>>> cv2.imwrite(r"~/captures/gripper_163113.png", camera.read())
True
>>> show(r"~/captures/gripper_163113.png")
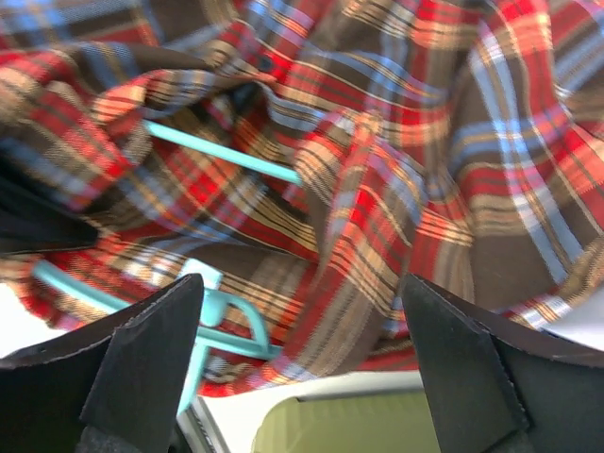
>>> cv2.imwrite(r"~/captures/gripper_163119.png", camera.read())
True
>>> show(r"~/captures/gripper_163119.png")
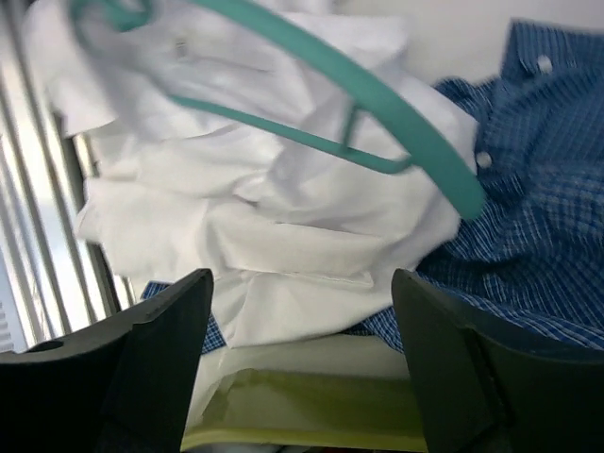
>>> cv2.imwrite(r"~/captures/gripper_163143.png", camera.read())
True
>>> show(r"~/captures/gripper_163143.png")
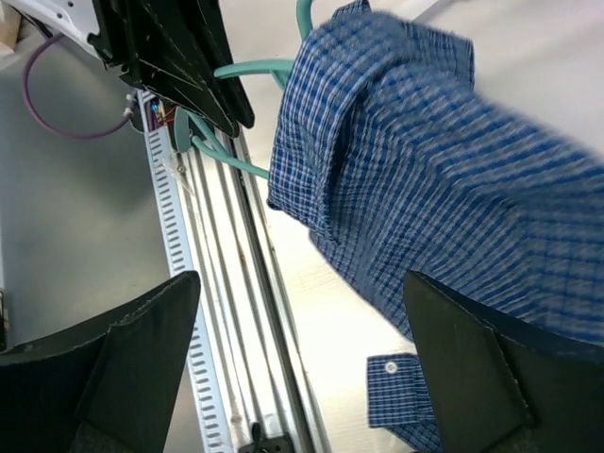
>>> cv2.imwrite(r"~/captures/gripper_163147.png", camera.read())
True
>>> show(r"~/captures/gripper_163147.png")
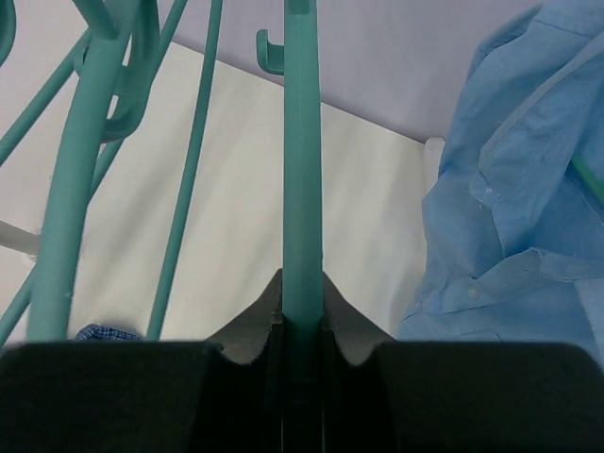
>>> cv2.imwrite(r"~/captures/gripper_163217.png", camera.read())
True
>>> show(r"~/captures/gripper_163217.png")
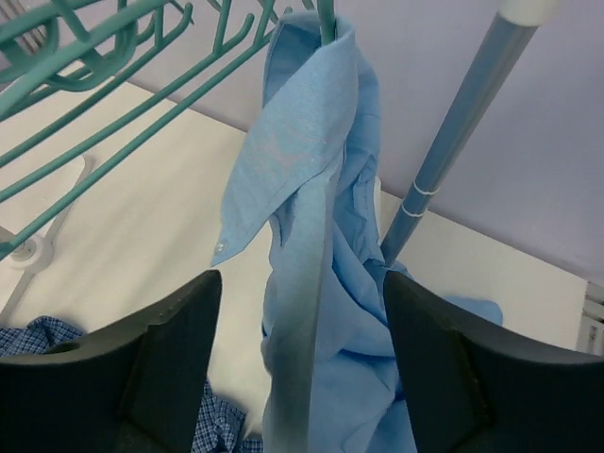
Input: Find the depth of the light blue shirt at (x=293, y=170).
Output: 16.0 centimetres
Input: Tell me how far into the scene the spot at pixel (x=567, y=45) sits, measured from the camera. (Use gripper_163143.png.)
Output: 40.5 centimetres
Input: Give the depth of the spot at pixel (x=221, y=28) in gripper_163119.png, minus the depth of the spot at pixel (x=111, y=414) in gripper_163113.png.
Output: 24.9 centimetres
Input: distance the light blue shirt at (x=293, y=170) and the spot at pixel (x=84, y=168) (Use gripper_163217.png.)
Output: 61.5 centimetres
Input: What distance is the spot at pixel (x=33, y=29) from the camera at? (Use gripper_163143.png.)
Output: 72.3 centimetres
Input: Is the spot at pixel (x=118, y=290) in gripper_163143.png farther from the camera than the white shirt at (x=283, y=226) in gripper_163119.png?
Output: yes
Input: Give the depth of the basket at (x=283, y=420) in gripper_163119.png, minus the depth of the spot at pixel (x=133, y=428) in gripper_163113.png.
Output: 16.9 centimetres
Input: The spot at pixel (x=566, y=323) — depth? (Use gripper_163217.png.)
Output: 54.2 centimetres
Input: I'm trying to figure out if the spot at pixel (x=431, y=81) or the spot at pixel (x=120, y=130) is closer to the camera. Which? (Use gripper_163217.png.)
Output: the spot at pixel (x=431, y=81)
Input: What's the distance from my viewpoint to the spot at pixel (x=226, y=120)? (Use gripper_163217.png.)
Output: 69.6 centimetres
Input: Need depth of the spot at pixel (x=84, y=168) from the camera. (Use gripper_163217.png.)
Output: 63.7 centimetres
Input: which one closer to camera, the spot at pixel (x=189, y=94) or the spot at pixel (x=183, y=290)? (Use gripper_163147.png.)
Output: the spot at pixel (x=183, y=290)
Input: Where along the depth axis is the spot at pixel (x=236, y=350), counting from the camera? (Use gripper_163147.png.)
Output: 7.2 centimetres
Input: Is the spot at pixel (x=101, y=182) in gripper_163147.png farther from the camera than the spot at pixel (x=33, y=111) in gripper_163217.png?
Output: no
